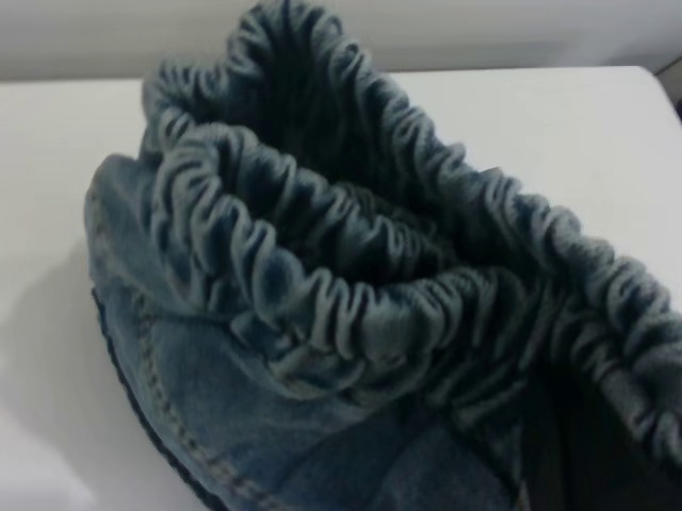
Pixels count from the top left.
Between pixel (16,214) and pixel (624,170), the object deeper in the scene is pixel (624,170).
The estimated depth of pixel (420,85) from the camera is forty-eight centimetres.
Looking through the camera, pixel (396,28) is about fifty-nine centimetres away.
